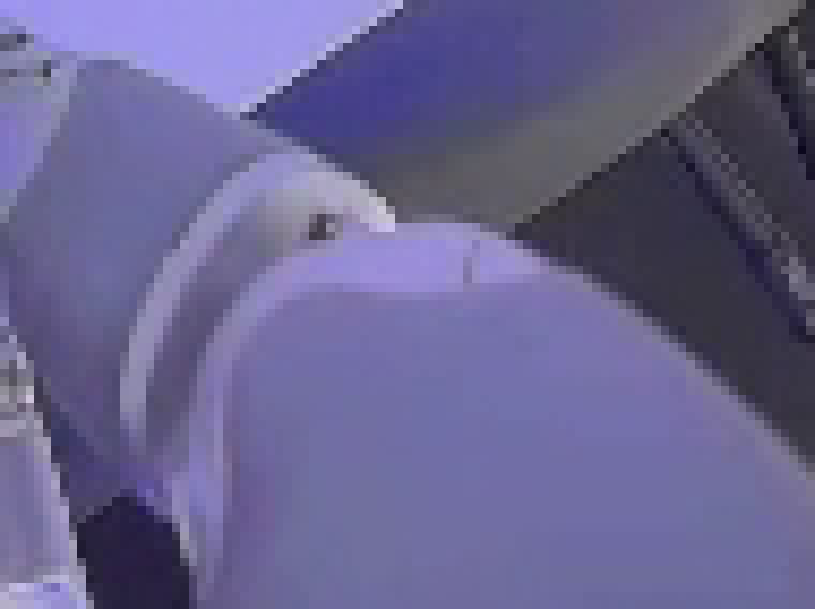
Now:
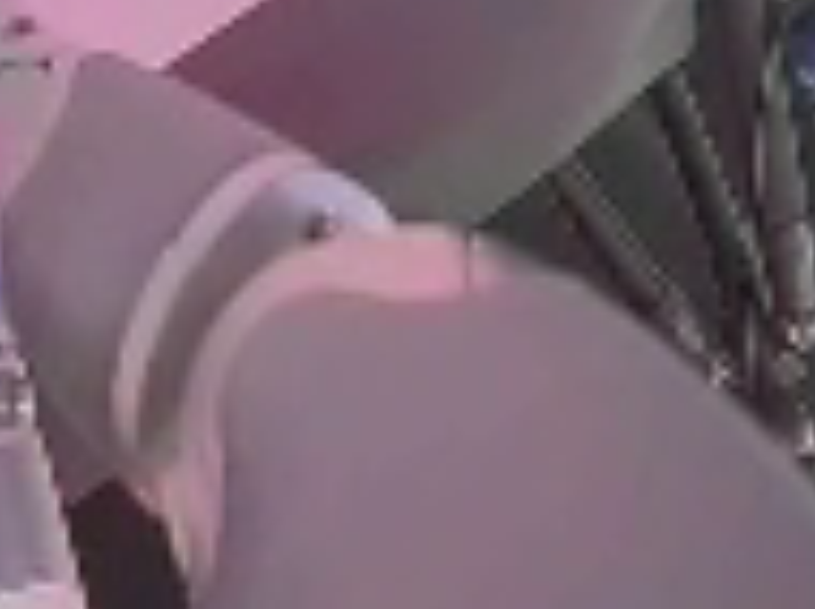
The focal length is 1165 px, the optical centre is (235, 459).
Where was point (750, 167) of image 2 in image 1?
out of view
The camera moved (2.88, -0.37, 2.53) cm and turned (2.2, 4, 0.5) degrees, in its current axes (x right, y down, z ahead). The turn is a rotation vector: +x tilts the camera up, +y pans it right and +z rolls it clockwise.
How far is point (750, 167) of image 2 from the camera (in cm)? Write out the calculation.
Same point in image 1: out of view, so can't triangulate
Depth by eye ≈ 62.5 cm
